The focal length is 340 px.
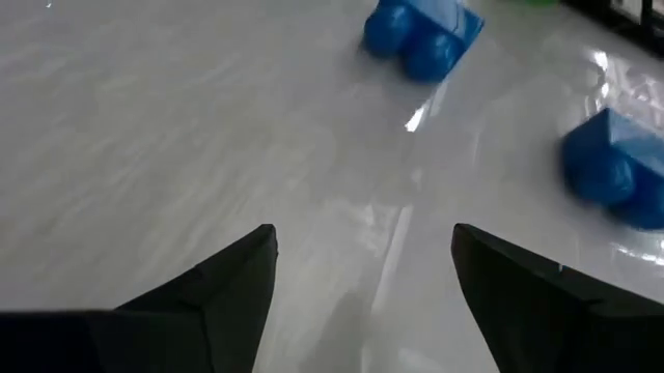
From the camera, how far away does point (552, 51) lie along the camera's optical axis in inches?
11.86

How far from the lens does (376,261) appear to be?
15.0cm

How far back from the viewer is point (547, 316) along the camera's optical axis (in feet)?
0.214

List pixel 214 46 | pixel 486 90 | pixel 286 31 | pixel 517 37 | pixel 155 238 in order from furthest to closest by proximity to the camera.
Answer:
pixel 517 37 > pixel 486 90 > pixel 286 31 > pixel 214 46 > pixel 155 238

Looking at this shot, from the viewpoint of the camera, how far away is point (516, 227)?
18.5 cm

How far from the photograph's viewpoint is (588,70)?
30.5cm

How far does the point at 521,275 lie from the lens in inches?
2.85

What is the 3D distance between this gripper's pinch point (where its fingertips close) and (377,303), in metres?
0.045

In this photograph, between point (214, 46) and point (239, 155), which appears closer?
point (239, 155)

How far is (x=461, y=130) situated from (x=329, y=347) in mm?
152

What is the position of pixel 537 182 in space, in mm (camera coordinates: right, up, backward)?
(129, 2, -209)

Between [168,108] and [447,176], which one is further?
[447,176]

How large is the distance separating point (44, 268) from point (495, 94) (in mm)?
268

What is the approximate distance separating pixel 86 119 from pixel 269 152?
78 mm

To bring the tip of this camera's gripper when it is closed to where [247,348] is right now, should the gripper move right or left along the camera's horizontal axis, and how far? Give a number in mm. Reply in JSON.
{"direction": "left", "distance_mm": 31}

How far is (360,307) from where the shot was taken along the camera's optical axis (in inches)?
5.44

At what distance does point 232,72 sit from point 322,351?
5.58 inches

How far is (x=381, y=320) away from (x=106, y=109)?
149mm

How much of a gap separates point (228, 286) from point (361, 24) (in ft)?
0.705

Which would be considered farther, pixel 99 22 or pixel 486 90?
pixel 486 90

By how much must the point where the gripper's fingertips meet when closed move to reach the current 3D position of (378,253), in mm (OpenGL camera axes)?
(10, -12, -43)

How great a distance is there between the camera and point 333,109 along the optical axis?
18.6 centimetres

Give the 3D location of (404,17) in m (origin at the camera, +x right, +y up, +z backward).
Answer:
(0.043, 0.102, -0.200)

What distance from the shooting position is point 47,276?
0.366 ft

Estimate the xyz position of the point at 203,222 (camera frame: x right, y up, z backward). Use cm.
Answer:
(-5.2, -1.4, -13.6)

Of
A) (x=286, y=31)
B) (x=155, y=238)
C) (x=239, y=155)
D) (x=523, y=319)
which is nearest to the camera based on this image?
(x=523, y=319)

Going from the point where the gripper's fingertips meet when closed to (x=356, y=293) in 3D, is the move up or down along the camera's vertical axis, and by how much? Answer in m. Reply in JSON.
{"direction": "down", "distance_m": 0.026}
